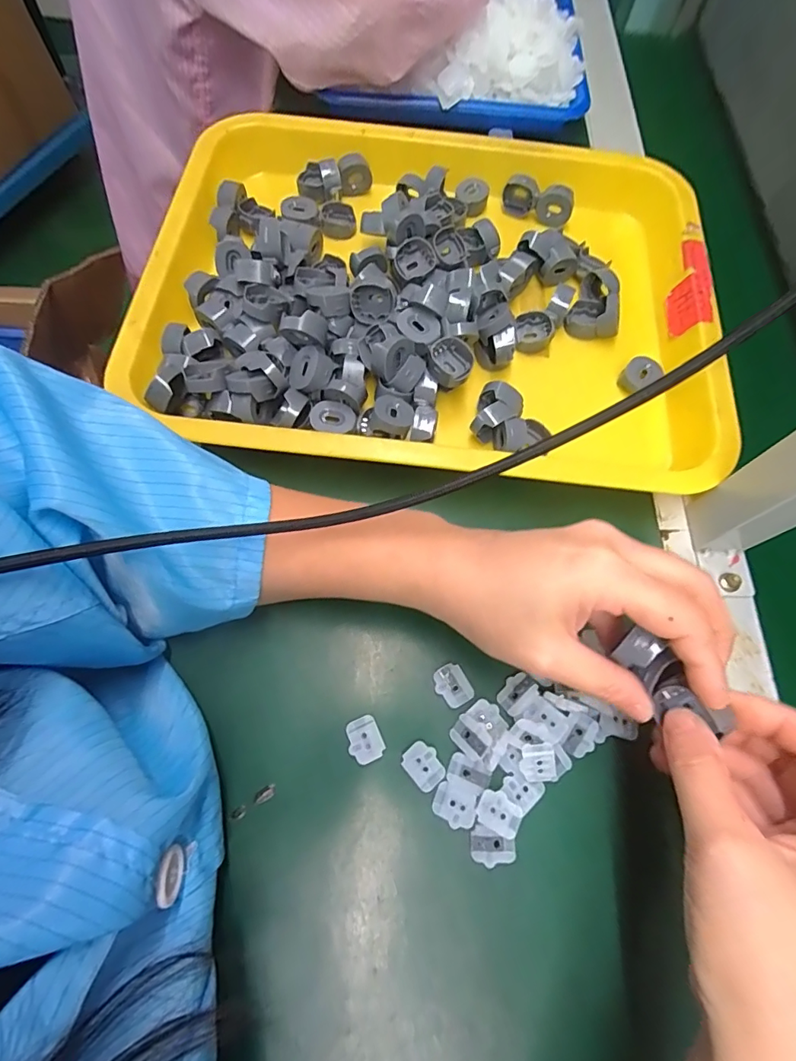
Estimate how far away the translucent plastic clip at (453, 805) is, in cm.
23.7
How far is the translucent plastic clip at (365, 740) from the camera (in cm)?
25.1
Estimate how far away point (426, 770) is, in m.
0.241
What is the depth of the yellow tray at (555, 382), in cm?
34.0
